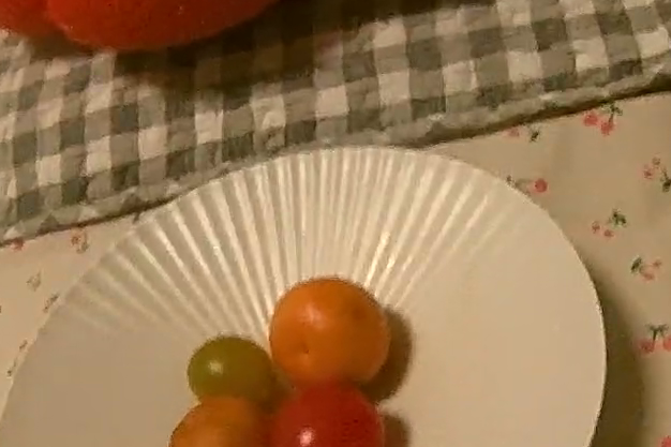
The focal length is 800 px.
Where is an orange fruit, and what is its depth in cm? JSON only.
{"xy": [325, 329], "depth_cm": 26.3}
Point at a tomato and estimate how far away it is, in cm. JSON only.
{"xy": [325, 431], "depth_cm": 24.4}
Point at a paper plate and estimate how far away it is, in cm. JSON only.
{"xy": [497, 398], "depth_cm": 25.0}
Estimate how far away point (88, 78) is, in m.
0.393
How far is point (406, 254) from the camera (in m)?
0.299
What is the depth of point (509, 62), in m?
0.355
